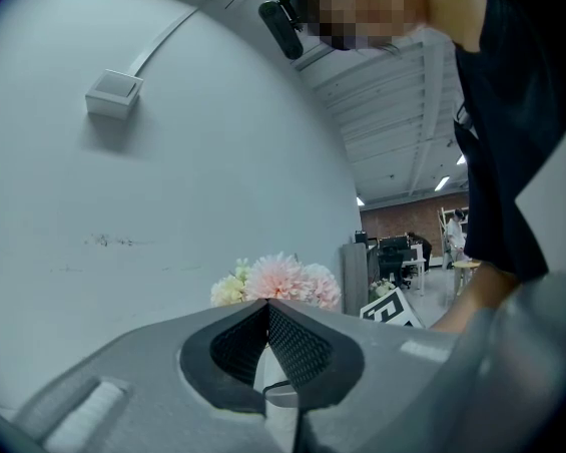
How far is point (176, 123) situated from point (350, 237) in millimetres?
1202

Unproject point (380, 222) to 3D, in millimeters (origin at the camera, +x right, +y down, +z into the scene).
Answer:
(2504, -97, 3578)

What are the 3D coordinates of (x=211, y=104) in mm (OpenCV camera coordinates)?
(-180, -323, 309)

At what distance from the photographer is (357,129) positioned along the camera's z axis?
1.714 m

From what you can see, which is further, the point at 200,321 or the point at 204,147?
the point at 204,147

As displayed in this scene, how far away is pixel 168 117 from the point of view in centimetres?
22.2

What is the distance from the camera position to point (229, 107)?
14.17 inches

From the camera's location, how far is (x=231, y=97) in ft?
1.209

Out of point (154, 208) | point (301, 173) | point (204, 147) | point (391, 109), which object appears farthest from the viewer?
point (391, 109)

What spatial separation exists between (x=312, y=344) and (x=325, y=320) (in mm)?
17

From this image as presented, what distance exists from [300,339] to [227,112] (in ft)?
1.649

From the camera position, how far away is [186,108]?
0.254m

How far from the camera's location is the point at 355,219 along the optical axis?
1.352m

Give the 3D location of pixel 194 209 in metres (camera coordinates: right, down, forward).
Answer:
(-0.171, -0.033, 0.265)

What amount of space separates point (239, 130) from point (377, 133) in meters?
2.263

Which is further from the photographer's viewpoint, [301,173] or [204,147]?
[301,173]

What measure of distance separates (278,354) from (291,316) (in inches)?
1.52

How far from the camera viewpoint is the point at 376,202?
3618 mm

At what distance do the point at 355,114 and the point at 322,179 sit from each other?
4.549 ft

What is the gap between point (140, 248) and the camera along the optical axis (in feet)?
0.590

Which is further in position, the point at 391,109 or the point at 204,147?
the point at 391,109

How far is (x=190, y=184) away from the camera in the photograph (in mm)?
262

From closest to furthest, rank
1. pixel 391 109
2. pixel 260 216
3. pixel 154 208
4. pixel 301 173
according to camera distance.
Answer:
pixel 154 208, pixel 260 216, pixel 301 173, pixel 391 109
